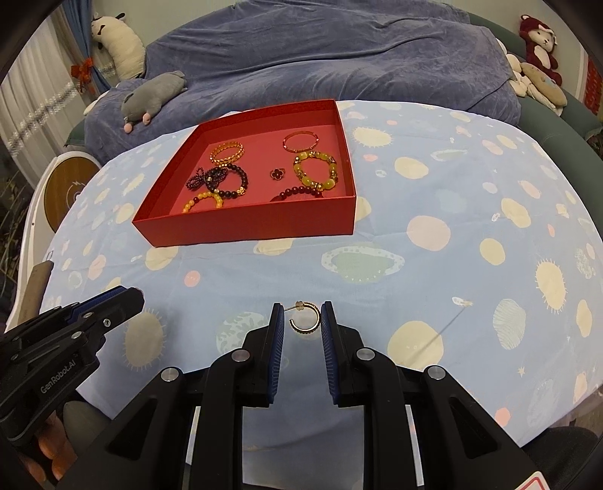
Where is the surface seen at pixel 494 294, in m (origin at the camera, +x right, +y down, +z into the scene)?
(0.177, 0.038, 0.159)

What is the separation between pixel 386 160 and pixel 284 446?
1.072ft

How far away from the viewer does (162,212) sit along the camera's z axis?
266 millimetres

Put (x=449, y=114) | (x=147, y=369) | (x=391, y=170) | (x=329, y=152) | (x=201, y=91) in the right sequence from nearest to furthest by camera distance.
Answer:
1. (x=147, y=369)
2. (x=391, y=170)
3. (x=329, y=152)
4. (x=449, y=114)
5. (x=201, y=91)

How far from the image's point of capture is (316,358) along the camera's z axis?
163mm

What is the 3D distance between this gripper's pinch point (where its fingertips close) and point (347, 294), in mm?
68

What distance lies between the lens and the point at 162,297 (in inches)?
8.32

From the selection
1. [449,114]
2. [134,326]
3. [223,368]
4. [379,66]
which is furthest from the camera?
[379,66]

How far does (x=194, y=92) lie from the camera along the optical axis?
879mm

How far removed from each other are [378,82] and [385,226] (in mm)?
790

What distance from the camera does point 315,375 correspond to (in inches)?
6.12

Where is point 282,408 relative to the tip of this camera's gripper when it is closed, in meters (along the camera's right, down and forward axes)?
(-0.016, 0.077, 0.014)

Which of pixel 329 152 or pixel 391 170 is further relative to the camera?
pixel 329 152

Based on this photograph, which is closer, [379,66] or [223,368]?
[223,368]

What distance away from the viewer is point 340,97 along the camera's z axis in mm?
719

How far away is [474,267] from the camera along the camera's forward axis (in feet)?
0.587

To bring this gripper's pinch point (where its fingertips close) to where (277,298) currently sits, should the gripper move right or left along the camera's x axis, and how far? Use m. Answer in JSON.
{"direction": "left", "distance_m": 0.022}

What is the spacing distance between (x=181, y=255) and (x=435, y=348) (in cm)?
26.3

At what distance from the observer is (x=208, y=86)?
0.914 meters

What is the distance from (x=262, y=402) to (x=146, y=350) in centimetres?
18.8

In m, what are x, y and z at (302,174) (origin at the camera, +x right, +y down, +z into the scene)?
(0.000, -0.095, 0.270)

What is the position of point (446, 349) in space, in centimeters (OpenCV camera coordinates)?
(11.2, 7.5, 14.6)

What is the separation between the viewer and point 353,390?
65 mm

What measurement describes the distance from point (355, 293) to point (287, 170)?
18.6cm

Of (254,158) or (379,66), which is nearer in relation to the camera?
(254,158)

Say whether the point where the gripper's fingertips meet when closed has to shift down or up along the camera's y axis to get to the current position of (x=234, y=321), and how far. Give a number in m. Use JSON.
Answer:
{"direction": "down", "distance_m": 0.022}

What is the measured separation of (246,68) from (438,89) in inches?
37.24
